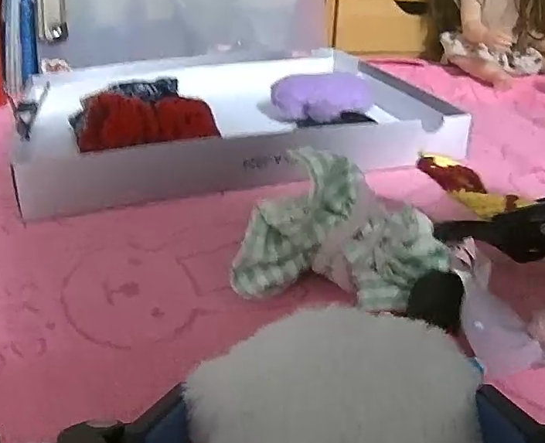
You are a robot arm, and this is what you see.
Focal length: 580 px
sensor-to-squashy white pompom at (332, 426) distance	12.4 centimetres
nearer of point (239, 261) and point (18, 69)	point (239, 261)
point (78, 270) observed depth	26.5 centimetres
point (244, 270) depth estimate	23.6 centimetres
